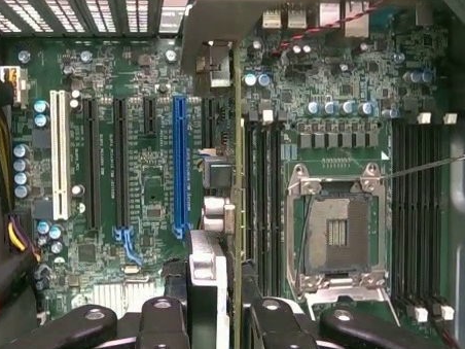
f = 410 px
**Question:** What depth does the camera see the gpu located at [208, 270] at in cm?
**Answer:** around 12.9 centimetres

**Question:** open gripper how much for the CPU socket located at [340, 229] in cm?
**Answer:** around 7.7 centimetres

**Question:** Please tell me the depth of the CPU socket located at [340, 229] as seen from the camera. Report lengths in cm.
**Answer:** around 30.0 centimetres

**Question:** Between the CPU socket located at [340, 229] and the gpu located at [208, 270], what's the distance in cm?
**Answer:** around 20.3 centimetres

